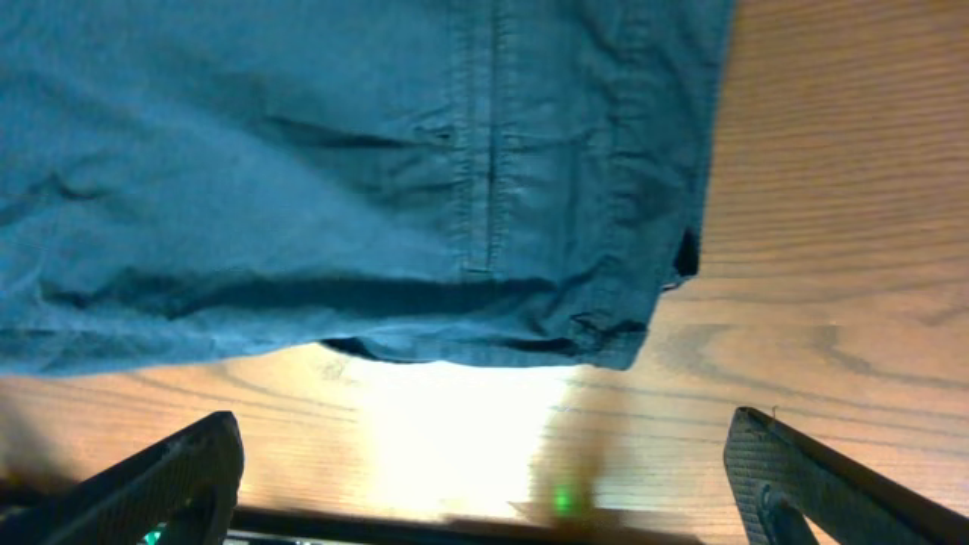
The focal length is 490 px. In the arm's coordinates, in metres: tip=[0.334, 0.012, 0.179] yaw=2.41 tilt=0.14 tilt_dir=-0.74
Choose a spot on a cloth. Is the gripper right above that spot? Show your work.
Cloth: at (388, 179)
Where the gripper would land: (528, 202)
Error right in the image ≈ -0.072 m
Error up in the image ≈ 0.010 m
Image right, in the arm's axes = (cos(yaw), sin(yaw)) = (cos(2.41), sin(2.41)) = (-0.744, 0.668)
Image up, in the arm's axes = (-sin(yaw), cos(yaw)) = (-0.668, -0.744)
Move = error right * image right + error up * image up = -0.072 * (-0.744, 0.668) + 0.010 * (-0.668, -0.744) = (0.047, -0.056) m
Goal = tip + move = (0.334, 0.012) + (0.047, -0.056) = (0.381, -0.044) m
Distance to move = sqrt(0.047^2 + (-0.056)^2) = 0.073 m
Lined up (within 0.02 m)? 0.073 >= 0.02, so no
